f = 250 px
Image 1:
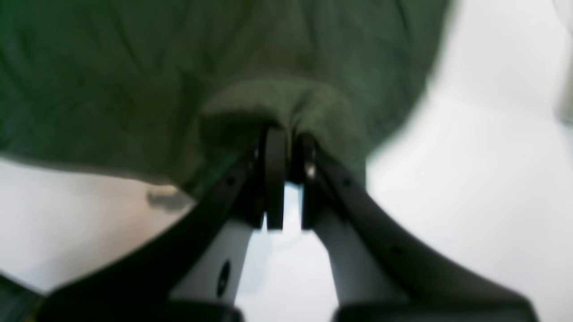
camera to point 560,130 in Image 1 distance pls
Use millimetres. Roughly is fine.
approx. 267 millimetres
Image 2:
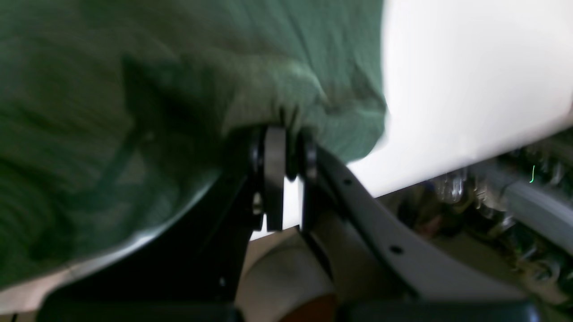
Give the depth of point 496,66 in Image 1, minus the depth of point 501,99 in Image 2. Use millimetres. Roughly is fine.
-156 millimetres
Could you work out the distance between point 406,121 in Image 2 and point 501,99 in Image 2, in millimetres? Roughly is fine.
approx. 229 millimetres
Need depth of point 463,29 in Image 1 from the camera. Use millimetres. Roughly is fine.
approx. 221 millimetres
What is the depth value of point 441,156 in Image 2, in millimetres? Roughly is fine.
approx. 382 millimetres
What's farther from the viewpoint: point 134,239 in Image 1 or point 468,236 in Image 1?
point 468,236 in Image 1
